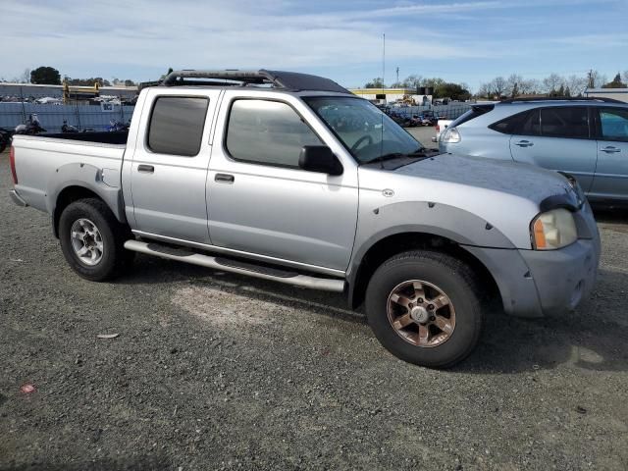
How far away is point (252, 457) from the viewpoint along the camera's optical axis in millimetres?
2697

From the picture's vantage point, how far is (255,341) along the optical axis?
3.95 m

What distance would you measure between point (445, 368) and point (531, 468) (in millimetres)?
991

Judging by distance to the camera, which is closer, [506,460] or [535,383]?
[506,460]

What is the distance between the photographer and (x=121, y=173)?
476 centimetres

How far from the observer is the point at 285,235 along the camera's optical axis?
3.99m

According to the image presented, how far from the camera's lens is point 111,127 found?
69.4 feet

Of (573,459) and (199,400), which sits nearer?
(573,459)

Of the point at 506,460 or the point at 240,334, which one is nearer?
the point at 506,460

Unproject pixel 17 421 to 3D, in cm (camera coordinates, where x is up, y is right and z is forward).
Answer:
(-104, -166, 296)

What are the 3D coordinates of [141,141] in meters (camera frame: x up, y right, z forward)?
(0.83, -1.52, 4.70)

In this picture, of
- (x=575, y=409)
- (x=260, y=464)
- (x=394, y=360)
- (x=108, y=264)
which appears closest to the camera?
(x=260, y=464)

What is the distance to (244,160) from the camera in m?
4.16

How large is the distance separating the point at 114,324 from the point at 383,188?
239 cm

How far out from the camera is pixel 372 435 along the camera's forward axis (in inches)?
113

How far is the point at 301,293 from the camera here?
4.90 meters

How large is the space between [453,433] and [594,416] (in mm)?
853

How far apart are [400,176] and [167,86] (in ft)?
8.07

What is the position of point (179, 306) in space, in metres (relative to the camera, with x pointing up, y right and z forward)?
(-0.62, -1.17, 4.61)

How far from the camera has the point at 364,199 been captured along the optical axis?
364cm

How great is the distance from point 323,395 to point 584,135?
19.5ft

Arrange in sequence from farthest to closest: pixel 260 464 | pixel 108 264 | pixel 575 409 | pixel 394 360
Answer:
pixel 108 264 → pixel 394 360 → pixel 575 409 → pixel 260 464

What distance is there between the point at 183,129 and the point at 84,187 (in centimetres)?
127
